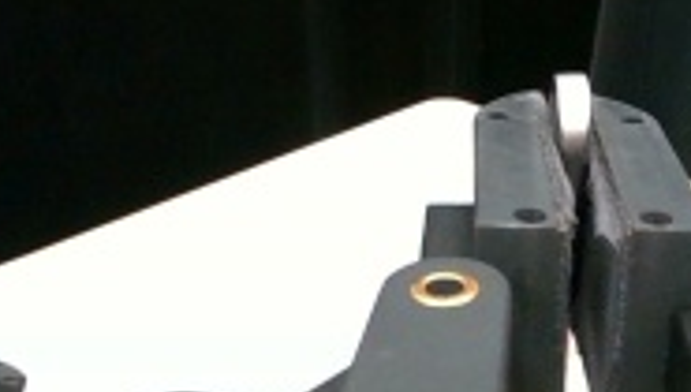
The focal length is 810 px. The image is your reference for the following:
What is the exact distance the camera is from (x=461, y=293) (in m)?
0.073

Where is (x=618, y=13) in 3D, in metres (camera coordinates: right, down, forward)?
(0.509, -0.342, 1.444)

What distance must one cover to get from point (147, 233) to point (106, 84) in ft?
2.775

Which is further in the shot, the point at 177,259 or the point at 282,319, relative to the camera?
the point at 177,259

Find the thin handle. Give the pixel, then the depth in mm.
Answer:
[569, 102], 105 mm

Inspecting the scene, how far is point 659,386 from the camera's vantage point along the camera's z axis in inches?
3.10

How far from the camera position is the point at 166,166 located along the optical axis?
142.9 cm

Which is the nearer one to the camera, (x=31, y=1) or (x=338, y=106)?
(x=31, y=1)

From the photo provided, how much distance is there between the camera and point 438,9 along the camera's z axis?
1.523m

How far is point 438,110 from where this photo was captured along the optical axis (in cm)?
67.6

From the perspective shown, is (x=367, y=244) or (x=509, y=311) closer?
(x=509, y=311)

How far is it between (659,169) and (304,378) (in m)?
0.322

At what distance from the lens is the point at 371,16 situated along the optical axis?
5.029ft

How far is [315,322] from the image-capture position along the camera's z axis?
0.427 m

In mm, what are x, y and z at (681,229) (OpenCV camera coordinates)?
(32, 3, 74)

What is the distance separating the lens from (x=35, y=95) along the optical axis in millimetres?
1258

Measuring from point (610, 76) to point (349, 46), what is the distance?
1.686ft
